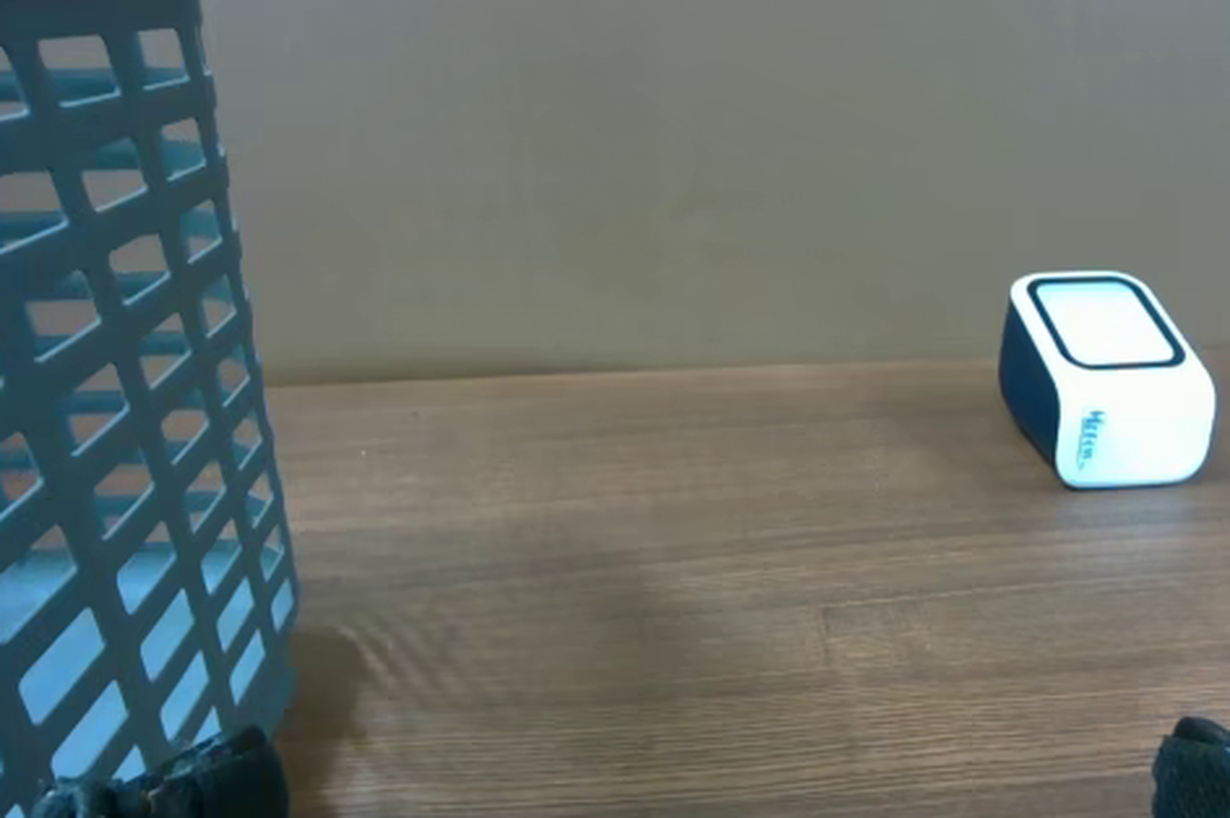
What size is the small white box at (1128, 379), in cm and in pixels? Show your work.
True size ≈ 11.7 cm
Edges: (1001, 379), (1210, 379)
Apparent size = 1210 - 1001 = 209 px
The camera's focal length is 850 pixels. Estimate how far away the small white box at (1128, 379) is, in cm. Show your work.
Distance = focal length · true size / apparent size = 850 · 11.7 / 209 = 47.6 cm
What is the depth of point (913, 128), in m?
0.56
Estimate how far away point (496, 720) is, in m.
0.33
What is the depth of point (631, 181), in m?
0.56
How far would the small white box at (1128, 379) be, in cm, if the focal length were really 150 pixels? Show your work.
Distance = focal length · true size / apparent size = 150 · 11.7 / 209 = 8.4 cm
